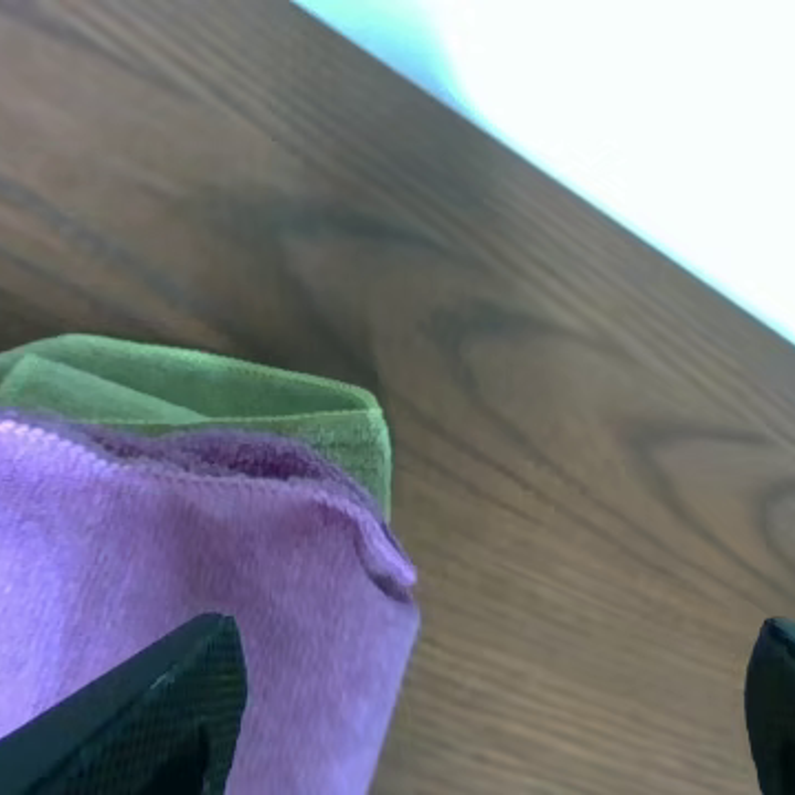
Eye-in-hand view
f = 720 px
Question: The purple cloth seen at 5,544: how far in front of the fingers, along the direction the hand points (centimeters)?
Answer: 6.7 centimeters.

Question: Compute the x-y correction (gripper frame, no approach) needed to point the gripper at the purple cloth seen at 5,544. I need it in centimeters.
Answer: 11.6 centimeters to the left / 3.5 centimeters down.

